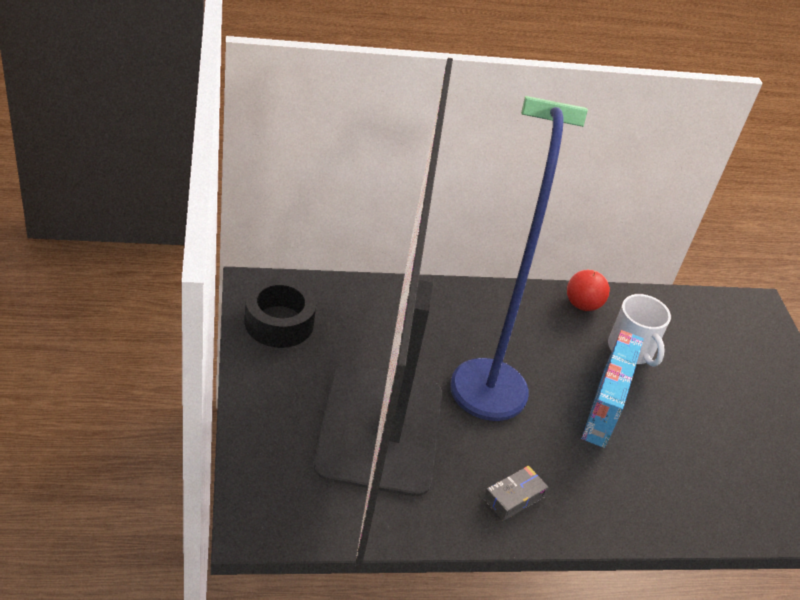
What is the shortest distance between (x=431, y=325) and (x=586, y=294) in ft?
0.89

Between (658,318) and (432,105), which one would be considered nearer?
(658,318)

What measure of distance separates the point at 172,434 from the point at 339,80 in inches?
39.45

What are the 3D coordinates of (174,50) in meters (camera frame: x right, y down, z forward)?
(-0.552, -0.611, 2.454)

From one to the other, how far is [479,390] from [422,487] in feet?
0.68

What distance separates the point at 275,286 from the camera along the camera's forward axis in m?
1.61

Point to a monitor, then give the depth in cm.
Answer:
[367,385], 153.2 cm

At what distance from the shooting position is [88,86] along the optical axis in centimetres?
250.0

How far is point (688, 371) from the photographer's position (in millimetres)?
1671

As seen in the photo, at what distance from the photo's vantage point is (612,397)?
1.47 meters

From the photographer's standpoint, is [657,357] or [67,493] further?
[67,493]

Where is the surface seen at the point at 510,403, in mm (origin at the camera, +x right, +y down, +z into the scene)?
(169, 159, 1537)

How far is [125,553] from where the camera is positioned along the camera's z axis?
84.79 inches

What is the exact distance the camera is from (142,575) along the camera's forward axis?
2122 mm

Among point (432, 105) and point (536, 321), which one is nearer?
point (536, 321)

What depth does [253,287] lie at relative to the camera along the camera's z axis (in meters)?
1.60

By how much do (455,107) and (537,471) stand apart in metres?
0.78

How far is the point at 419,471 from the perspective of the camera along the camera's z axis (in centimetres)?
142.8
